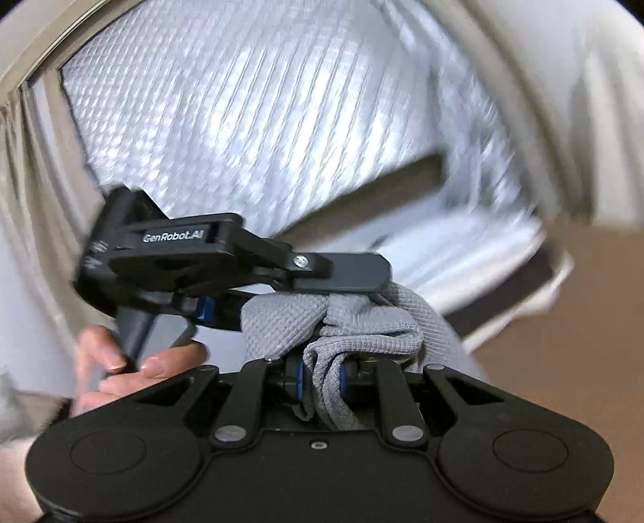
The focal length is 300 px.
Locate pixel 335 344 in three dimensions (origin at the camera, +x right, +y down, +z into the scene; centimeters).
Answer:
(0.7, 2.4, 10.5)

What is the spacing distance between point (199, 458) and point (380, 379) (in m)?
0.055

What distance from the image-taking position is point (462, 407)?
0.207 ft

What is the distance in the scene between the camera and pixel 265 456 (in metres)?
0.050

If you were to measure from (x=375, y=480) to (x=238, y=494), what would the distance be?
0.93 inches

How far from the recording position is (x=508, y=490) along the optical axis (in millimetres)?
34

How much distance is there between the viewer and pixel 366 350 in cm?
10.6

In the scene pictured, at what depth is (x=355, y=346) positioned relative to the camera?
0.345ft

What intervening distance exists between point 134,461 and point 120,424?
0.015 metres

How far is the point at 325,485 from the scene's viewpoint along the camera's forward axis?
0.141 ft

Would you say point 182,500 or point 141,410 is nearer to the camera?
point 182,500

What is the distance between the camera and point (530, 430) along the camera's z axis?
0.048 metres

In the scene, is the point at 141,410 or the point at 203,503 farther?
the point at 141,410

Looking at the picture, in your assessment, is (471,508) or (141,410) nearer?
(471,508)

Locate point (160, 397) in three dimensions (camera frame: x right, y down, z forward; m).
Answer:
(-0.044, 0.035, 0.073)

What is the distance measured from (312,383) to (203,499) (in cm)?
6.6

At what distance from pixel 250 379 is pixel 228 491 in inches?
1.72

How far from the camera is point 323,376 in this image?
10.1 cm

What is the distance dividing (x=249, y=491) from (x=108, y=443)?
0.032 metres

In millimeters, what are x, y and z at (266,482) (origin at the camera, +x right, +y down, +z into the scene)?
(-9, 36, 43)

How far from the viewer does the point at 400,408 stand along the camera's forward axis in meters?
0.066
